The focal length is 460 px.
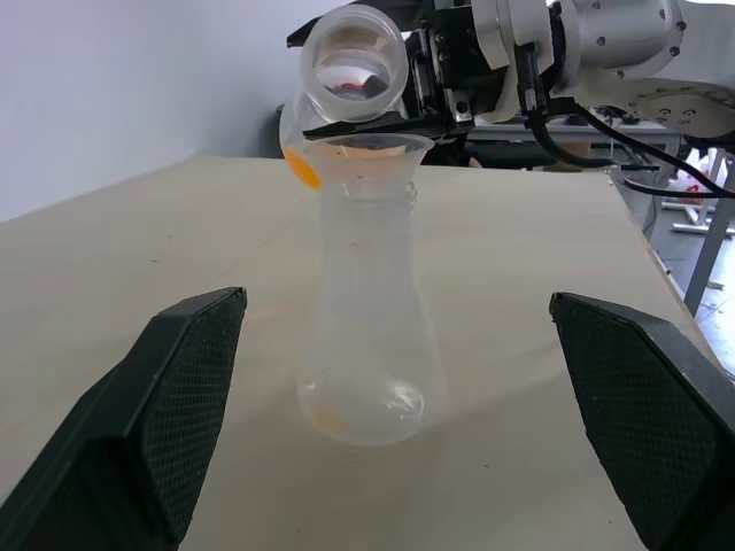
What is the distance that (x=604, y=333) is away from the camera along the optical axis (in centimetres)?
8.1

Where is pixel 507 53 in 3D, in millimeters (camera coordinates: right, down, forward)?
(71, -113, 224)

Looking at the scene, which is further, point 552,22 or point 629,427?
point 552,22

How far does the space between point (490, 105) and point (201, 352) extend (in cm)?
22.9

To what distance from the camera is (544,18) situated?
0.705 ft

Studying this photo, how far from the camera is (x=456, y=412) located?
27.6 cm

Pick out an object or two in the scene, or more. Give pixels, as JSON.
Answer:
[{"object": "orange liquid", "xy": [302, 170]}, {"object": "bottle", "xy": [369, 343]}, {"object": "clear funnel", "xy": [365, 153]}]

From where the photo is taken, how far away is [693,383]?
62mm

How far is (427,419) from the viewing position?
0.892 ft

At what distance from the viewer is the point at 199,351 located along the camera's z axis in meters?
0.074

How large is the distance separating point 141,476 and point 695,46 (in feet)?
1.054

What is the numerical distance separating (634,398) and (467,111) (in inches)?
7.90

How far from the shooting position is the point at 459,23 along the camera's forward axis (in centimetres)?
22.9

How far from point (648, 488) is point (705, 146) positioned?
31.9 cm

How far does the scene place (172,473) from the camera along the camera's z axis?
2.56 inches

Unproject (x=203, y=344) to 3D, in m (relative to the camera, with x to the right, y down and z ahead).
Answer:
(-0.028, 0.011, 0.077)
